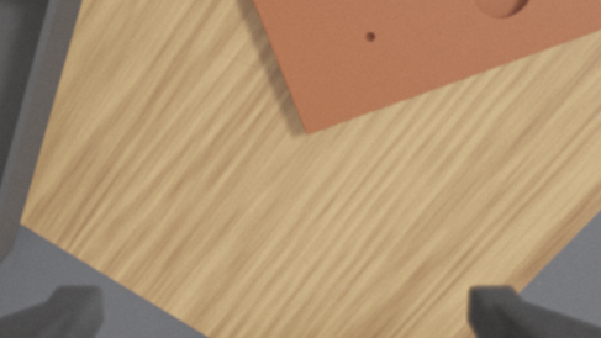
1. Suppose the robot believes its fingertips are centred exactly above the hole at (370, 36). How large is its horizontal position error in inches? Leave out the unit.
1.5
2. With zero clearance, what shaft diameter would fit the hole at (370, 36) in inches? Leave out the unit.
0.2
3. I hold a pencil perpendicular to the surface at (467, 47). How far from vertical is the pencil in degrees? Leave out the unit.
0
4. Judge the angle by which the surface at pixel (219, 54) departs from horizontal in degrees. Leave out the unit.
0
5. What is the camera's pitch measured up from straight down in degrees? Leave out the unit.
23
